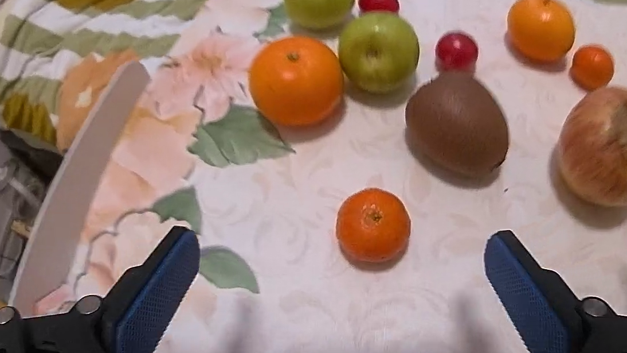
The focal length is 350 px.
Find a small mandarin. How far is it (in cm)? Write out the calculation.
Location: (373, 224)
Edges: (373, 187), (373, 266)
Apparent size = 266 - 187 = 79 px
Actual size ≈ 3.8 cm
Depth = focal length × actual size / apparent size = 350 × 3.8 / 79 = 16.8 cm
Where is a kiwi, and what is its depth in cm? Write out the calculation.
Location: (457, 125)
Edges: (418, 88), (497, 167)
Apparent size = √((497 - 418)² + (167 - 88)²) = 112 px
Actual size ≈ 6.2 cm
Depth = focal length × actual size / apparent size = 350 × 6.2 / 112 = 19.4 cm
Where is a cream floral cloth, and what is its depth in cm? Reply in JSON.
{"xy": [289, 332], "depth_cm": 15.0}
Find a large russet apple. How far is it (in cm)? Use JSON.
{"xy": [611, 145], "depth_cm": 14.3}
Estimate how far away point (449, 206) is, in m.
0.19
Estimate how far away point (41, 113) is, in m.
0.55
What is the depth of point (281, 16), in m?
0.29
